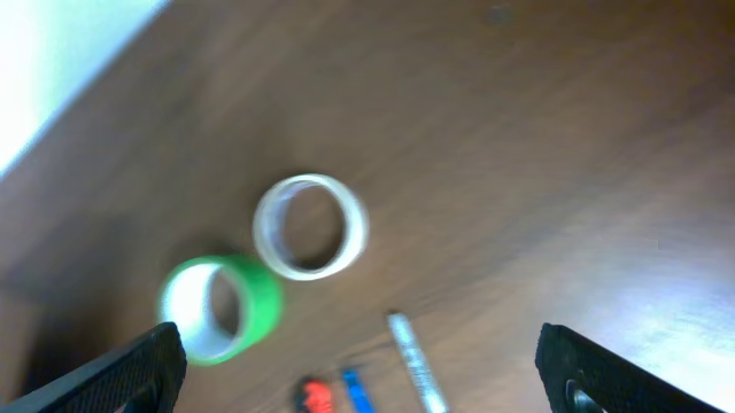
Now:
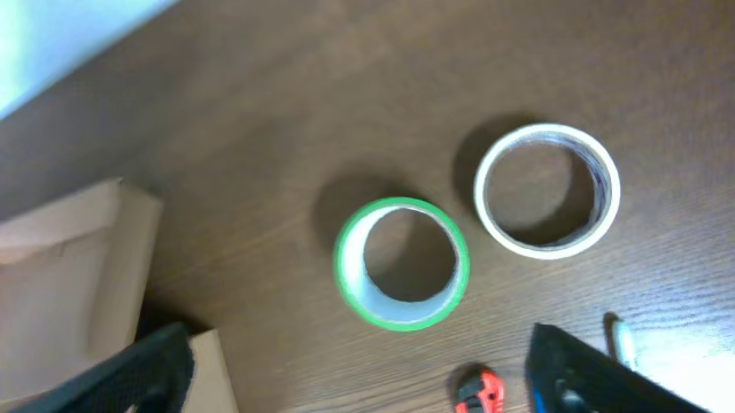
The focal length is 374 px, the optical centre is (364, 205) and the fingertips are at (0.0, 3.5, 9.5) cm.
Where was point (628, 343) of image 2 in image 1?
[405, 330]
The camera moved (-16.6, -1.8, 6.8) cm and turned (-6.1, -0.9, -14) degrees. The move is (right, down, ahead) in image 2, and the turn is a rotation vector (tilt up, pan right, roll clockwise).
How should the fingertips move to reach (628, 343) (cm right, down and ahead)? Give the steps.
In image 1: (405, 330)
Lens distortion: small
Corrected for the turn = (405, 330) rotated by (6.1, 0.9, 14) degrees = (384, 294)
Shift in x = 384 − 628 = -244 px
Pixels from centre = 384 − 364 = 20 px
Depth = (focal length × move right − pixels from centre × move ahead) / shift = (374 × (-16.6) − 20 × 6.8) / (-244) = (-6208.4 − 136) / (-244) = -6344.4 / (-244) = 26.0 cm
Right of the camera ≈ 18.6 cm
Down from the camera ≈ 9.8 cm
From the fingertips = (right, down, depth) − fingertips = (18.6, 9.8, 26.0) − (0.0, 3.5, 9.5) = (18.6, 6.3, 16.5) cm
Between the fingers? no
